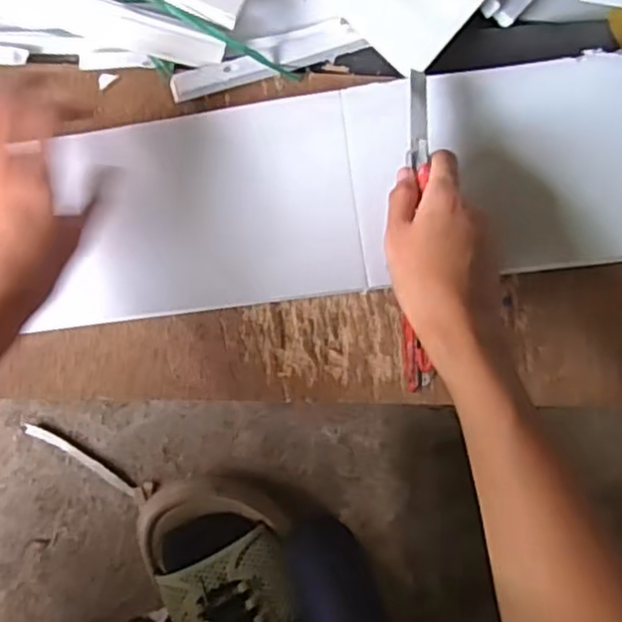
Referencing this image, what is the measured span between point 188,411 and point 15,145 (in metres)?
0.25

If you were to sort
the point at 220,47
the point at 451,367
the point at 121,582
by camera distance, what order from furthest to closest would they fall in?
the point at 121,582
the point at 220,47
the point at 451,367

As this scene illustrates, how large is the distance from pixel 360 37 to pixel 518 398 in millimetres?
267

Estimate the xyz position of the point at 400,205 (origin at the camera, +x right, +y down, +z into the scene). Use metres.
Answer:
(0.052, -0.063, 0.411)

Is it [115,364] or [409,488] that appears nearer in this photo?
[115,364]

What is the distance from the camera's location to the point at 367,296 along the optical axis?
47.8 centimetres

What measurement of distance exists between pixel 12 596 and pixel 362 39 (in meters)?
0.48

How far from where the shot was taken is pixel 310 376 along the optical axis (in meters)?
0.48

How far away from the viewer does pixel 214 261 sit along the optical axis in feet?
1.53

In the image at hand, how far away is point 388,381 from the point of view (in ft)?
1.58

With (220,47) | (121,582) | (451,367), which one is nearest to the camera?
(451,367)

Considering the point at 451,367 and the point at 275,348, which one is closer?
the point at 451,367

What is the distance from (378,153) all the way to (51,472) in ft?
1.11

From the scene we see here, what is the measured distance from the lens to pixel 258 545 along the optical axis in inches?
19.96

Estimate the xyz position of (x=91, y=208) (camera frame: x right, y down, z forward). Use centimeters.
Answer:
(-13.1, -6.1, 40.2)

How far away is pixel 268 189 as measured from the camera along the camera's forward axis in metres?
0.46

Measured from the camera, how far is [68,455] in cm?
52.4

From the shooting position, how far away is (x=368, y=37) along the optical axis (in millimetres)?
471

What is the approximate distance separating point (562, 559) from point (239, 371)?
0.759 feet

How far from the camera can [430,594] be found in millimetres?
577

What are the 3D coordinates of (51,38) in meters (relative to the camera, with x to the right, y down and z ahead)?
(-0.175, -0.184, 0.451)

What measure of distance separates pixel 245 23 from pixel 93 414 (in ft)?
1.01
